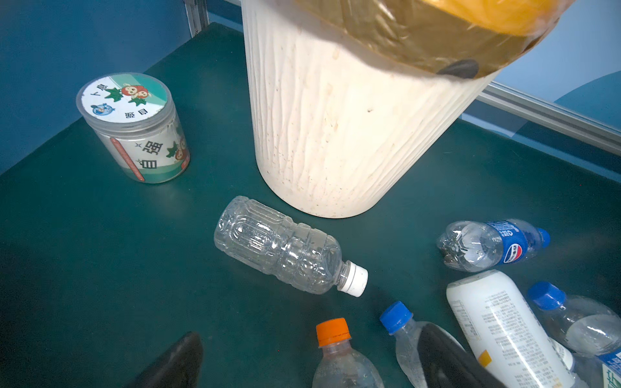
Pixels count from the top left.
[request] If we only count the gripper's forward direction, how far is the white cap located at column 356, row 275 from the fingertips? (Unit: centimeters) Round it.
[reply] 10cm
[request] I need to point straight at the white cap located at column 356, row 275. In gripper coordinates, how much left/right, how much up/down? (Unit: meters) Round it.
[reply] 0.05m to the right / 0.07m down
